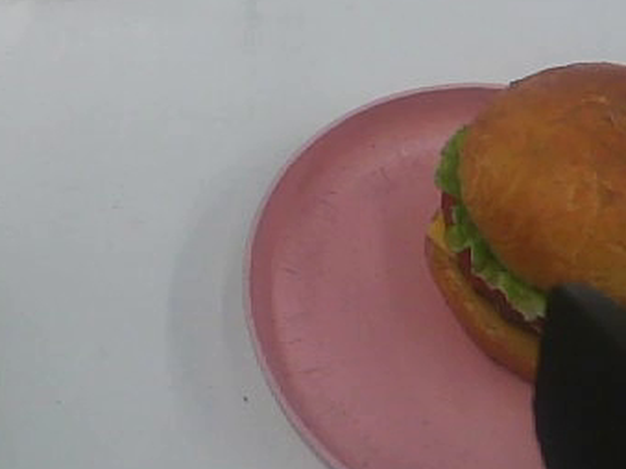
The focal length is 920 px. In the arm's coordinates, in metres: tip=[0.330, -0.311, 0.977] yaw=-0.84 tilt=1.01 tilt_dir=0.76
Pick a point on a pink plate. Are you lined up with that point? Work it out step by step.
Pink plate: at (372, 366)
Where the gripper would land, going straight down: below the image
Gap right in the image ≈ 0.035 m
Gap up in the image ≈ 0.090 m
Image right, in the arm's axes = (cos(yaw), sin(yaw)) = (cos(-0.84), sin(-0.84)) = (0.667, -0.745)
Image up, in the arm's axes = (-sin(yaw), cos(yaw)) = (0.745, 0.667)
Move = gap right × image right + gap up × image up = 0.035 × (0.667, -0.745) + 0.090 × (0.745, 0.667) = (0.090, 0.034) m
New position = tip + move = (0.330, -0.311) + (0.090, 0.034) = (0.420, -0.277) m
Distance to move = √(0.090² + 0.034²) = 0.096 m
Lined up (within 0.02 m)? 0.096 ≥ 0.02, so no
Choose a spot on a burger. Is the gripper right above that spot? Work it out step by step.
Burger: at (597, 176)
Where the gripper would land, going straight down: below the image
Gap right in the image ≈ 0.107 m
Gap up in the image ≈ 0.120 m
Image right, in the arm's axes = (cos(yaw), sin(yaw)) = (cos(-0.84), sin(-0.84)) = (0.667, -0.745)
Image up, in the arm's axes = (-sin(yaw), cos(yaw)) = (0.745, 0.667)
Move = gap right × image right + gap up × image up = 0.107 × (0.667, -0.745) + 0.120 × (0.745, 0.667) = (0.161, 0.000) m
New position = tip + move = (0.330, -0.311) + (0.161, 0.000) = (0.491, -0.311) m
Distance to move = √(0.161² + 0.000²) = 0.161 m
Lined up (within 0.02 m)? 0.161 ≥ 0.02, so no
